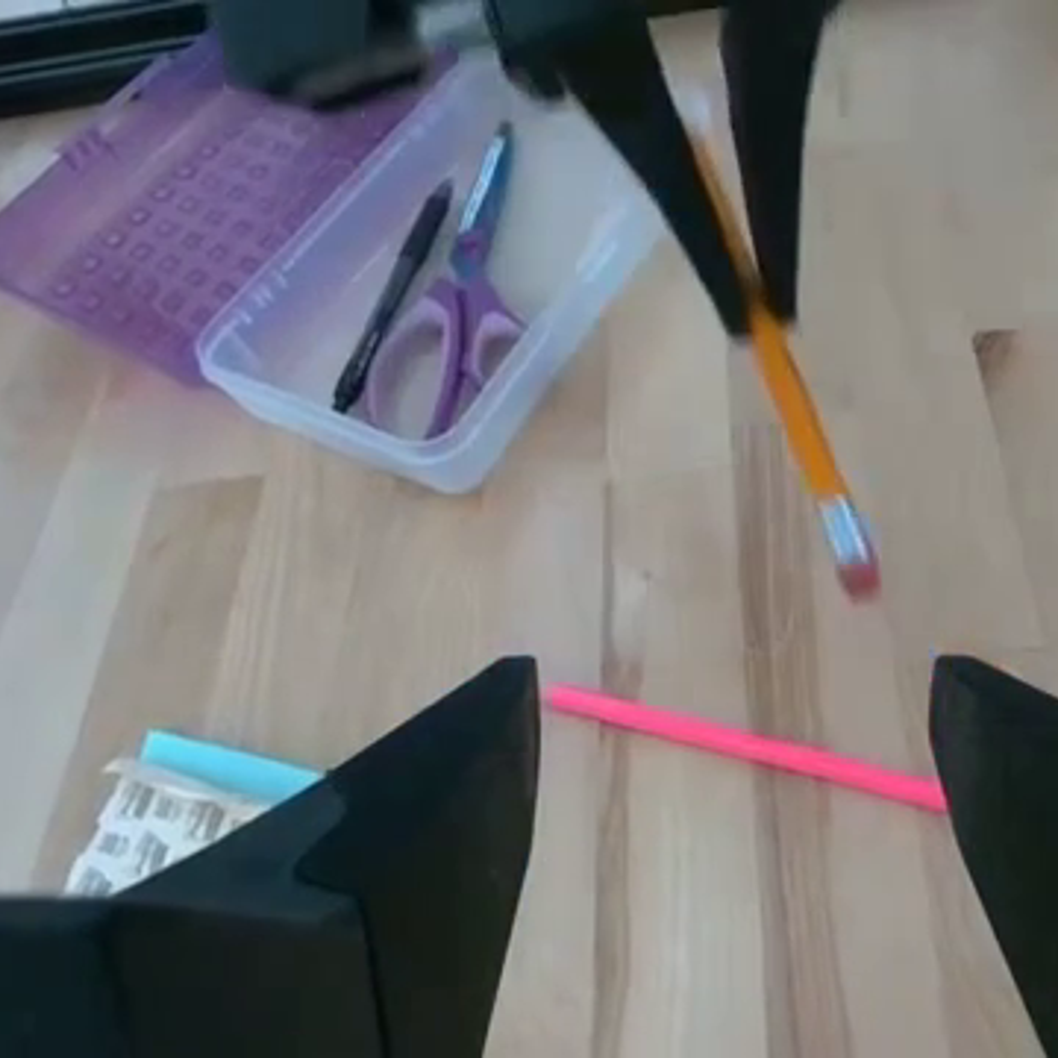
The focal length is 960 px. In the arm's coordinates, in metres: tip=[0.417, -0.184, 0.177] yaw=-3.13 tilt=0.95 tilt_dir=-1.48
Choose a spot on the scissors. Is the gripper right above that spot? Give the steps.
Scissors: at (459, 324)
Spot straight below the gripper: (771, 979)
Offset right in the picture ≈ -0.109 m
Offset up in the picture ≈ 0.248 m
Picture right, in the arm's axes = (cos(yaw), sin(yaw)) = (cos(-3.13), sin(-3.13)) = (-1.000, -0.012)
Picture up, in the arm's axes = (-sin(yaw), cos(yaw)) = (0.012, -1.000)
Move = offset right · picture right + offset up · picture up = -0.109 · (-1.000, -0.012) + 0.248 · (0.012, -1.000) = (0.112, -0.247) m
Target = tip + move = (0.417, -0.184) + (0.112, -0.247) = (0.529, -0.431) m
Distance to move = √(0.112² + (-0.247)²) = 0.271 m
Lined up (within 0.02 m)? 0.271 ≥ 0.02, so no
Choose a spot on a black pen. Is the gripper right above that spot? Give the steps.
Black pen: at (433, 210)
Spot straight below the gripper: (771, 979)
Offset right in the picture ≈ -0.131 m
Offset up in the picture ≈ 0.327 m
Picture right, in the arm's axes = (cos(yaw), sin(yaw)) = (cos(-3.13), sin(-3.13)) = (-1.000, -0.012)
Picture up, in the arm's axes = (-sin(yaw), cos(yaw)) = (0.012, -1.000)
Move = offset right · picture right + offset up · picture up = -0.131 · (-1.000, -0.012) + 0.327 · (0.012, -1.000) = (0.135, -0.325) m
Target = tip + move = (0.417, -0.184) + (0.135, -0.325) = (0.552, -0.509) m
Distance to move = √(0.135² + (-0.325)²) = 0.352 m
Lined up (within 0.02 m)? 0.352 ≥ 0.02, so no
